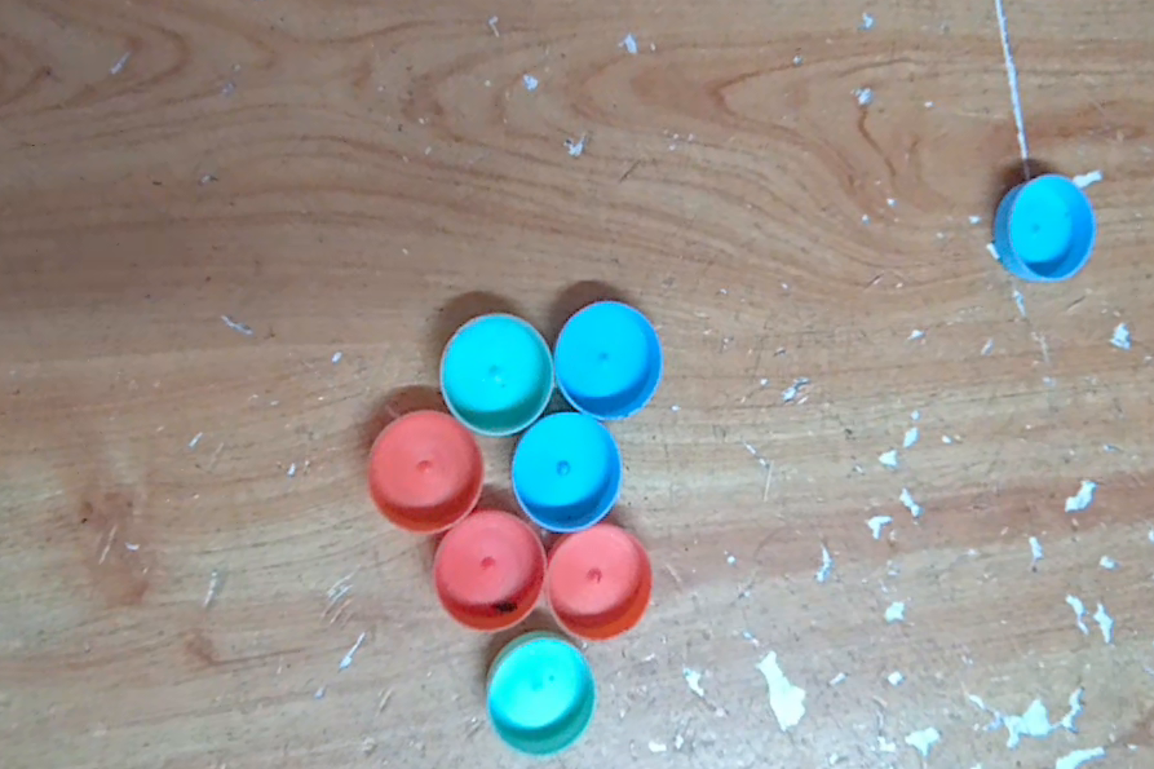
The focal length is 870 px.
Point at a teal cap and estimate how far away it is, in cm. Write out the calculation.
Pixel: (540, 697)
Edges: (532, 754), (551, 637)
Span in the image = √((551 - 532)² + (754 - 637)²) = 119 px
Actual span ≈ 2.7 cm
Depth = focal length × actual span / span in the image = 870 × 2.7 / 119 = 19.7 cm
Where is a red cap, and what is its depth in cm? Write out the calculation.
Pixel: (600, 584)
Edges: (582, 530), (617, 635)
Span in the image = √((617 - 582)² + (635 - 530)²) = 111 px
Actual span ≈ 2.6 cm
Depth = focal length × actual span / span in the image = 870 × 2.6 / 111 = 20.4 cm
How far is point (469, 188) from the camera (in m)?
0.207
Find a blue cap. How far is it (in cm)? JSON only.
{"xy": [1039, 219], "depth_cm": 23.9}
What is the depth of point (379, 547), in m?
0.205
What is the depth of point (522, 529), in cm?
20.7
